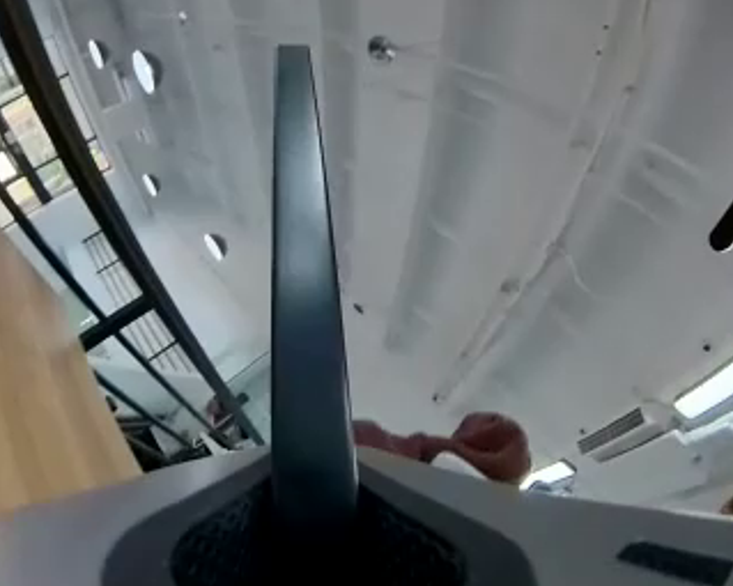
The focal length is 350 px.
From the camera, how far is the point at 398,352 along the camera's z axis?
6.137m

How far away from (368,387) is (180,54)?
6601 millimetres

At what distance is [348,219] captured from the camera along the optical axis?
487.6 cm

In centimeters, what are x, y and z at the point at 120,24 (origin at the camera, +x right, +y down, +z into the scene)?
(-441.4, -511.2, 445.7)

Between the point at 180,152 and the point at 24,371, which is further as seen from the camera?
the point at 180,152

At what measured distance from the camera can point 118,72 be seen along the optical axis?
5.080m

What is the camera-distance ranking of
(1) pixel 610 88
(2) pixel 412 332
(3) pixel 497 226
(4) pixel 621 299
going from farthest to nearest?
1. (2) pixel 412 332
2. (3) pixel 497 226
3. (4) pixel 621 299
4. (1) pixel 610 88

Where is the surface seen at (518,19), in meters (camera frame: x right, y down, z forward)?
(1.131, -1.875, 2.008)

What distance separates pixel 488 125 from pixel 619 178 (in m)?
1.092

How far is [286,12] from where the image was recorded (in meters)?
3.227

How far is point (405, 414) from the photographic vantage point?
591.9 centimetres

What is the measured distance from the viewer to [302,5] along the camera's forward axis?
304.5 cm

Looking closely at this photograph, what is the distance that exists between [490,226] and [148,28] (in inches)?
258.43

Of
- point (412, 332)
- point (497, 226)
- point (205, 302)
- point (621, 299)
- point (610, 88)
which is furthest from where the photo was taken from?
point (205, 302)

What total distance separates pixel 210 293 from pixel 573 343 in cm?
630.9

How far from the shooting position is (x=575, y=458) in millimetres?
3346

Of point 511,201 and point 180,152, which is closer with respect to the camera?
point 511,201

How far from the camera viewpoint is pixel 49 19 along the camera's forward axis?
3.607 metres

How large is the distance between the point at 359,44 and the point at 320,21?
0.572m

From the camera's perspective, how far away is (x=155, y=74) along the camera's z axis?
10.438 ft

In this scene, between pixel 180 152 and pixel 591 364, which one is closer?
pixel 591 364

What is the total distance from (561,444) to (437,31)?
4.815m

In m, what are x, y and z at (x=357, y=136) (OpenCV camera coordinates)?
(-0.071, -1.800, 3.807)
